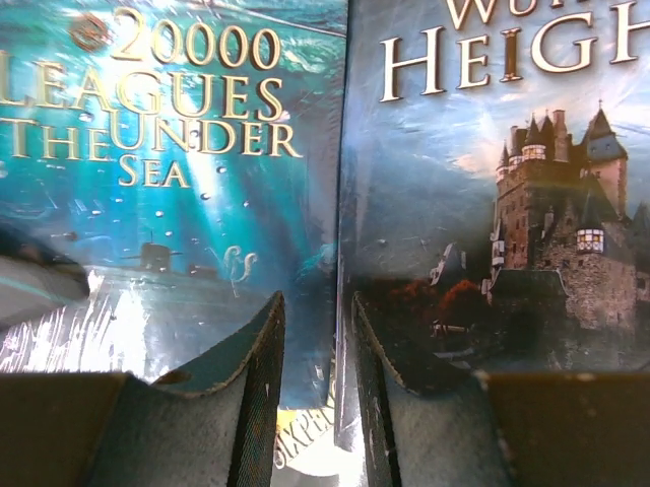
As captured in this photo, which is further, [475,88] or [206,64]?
[206,64]

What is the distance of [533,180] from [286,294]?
9.6cm

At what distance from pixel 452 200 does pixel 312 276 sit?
0.195 feet

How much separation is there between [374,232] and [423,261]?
0.069 ft

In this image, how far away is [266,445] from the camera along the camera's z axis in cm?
9.6

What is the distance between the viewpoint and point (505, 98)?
0.413 ft

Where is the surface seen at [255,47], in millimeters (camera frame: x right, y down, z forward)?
(-26, -75, 150)

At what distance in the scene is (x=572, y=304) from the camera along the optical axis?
4.66 inches

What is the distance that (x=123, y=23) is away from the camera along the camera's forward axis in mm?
148

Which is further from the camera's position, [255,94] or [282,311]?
[255,94]

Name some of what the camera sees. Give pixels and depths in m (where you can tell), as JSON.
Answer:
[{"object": "dark castle-cover book", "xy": [488, 203], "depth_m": 0.130}, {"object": "teal book", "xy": [174, 203], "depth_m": 0.155}, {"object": "yellow book", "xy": [306, 446]}]

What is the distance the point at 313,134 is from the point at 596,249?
0.103m

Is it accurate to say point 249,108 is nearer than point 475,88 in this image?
No

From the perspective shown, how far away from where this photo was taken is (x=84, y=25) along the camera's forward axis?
0.148m

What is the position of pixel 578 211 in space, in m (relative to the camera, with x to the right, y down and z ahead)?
(0.076, -0.010, 0.118)

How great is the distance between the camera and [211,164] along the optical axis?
0.154 m

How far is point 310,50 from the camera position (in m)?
0.152

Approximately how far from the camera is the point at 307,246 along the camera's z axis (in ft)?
0.510
